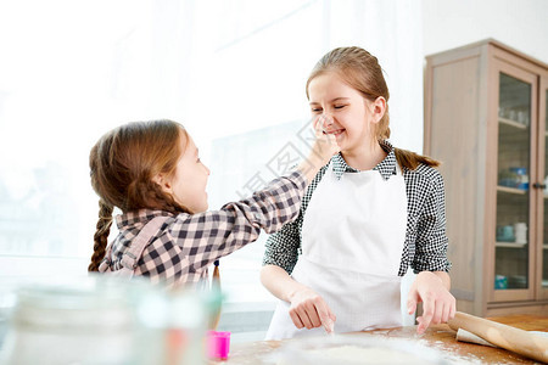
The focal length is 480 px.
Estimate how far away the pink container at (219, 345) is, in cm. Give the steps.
Endpoints: (219, 331), (219, 360)
Real span ≈ 4.0 cm
Span in pixels = 360 − 331 = 29 px
Distance from the camera = focal length × real span ÷ span in pixels = 480 × 4.0 ÷ 29 = 66.2 cm
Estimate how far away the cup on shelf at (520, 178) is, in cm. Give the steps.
Endpoints: (516, 167), (525, 190)
Real span ≈ 14.6 cm
Span in pixels = √((525 − 516)² + (190 − 167)²) = 25 px
Distance from the camera = focal length × real span ÷ span in pixels = 480 × 14.6 ÷ 25 = 280.3 cm
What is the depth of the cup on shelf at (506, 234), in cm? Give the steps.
Endpoints: (496, 233), (514, 233)
Real span ≈ 10.4 cm
Span in pixels = 514 − 496 = 18 px
Distance from the camera = focal length × real span ÷ span in pixels = 480 × 10.4 ÷ 18 = 277.3 cm
